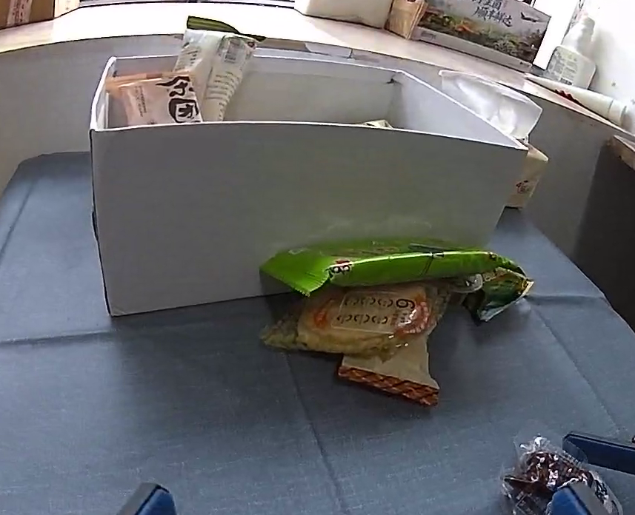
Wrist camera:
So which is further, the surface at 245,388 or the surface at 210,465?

the surface at 245,388

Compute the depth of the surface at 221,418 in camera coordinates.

about 0.218 m

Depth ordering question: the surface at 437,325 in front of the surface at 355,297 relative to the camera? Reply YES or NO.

NO

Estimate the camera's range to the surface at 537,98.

about 0.580 m

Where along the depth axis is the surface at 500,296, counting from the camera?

about 0.319 m

